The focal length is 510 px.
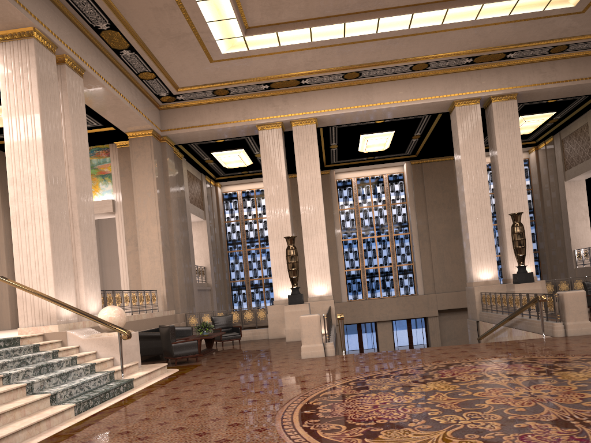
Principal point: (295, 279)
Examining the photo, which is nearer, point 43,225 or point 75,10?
point 43,225

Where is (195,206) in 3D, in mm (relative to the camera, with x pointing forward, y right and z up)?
(18866, -3715, 2733)

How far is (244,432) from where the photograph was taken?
4710 mm

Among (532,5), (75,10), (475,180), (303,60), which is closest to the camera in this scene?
(75,10)

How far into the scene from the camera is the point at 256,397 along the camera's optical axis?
20.8 ft

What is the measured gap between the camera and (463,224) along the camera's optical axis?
1513cm

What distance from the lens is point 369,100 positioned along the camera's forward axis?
14749 millimetres

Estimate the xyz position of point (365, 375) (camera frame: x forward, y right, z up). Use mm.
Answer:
(7190, 983, -1358)

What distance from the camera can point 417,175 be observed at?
2141cm

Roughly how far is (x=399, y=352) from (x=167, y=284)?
7.98 m

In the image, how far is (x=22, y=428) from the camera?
5170mm

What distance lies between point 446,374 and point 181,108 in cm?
1190

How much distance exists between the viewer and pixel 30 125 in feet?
29.4

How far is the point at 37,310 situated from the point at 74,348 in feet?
3.36

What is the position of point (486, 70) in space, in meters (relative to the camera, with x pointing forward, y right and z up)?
(14.49, 5.45, 5.97)

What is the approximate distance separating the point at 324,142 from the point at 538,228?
400 inches

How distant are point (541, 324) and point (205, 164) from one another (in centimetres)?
1391

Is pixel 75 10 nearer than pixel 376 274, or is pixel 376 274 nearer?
pixel 75 10

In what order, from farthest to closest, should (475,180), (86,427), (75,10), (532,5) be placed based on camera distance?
1. (475,180)
2. (532,5)
3. (75,10)
4. (86,427)

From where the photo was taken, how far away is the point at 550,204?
2032cm

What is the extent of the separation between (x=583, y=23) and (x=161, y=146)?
11.8 metres

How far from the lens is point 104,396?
7.03 m
